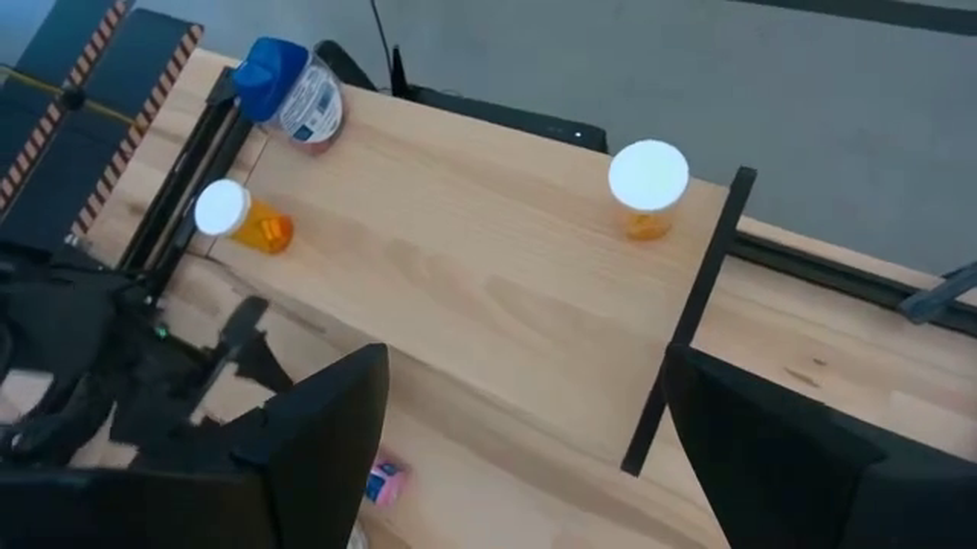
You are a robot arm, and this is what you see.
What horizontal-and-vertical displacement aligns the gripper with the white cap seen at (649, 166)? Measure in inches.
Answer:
3.4 to the right, then 0.5 up
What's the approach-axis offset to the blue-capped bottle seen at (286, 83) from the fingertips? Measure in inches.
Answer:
12.1
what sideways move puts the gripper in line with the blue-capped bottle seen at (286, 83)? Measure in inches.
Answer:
6.4 to the left
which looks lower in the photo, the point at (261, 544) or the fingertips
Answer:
the point at (261, 544)
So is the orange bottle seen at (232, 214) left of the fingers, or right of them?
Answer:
left
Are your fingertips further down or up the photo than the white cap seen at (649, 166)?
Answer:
down
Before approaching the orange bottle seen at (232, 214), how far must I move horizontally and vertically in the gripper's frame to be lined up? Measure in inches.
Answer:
7.9 to the left, then 1.2 down
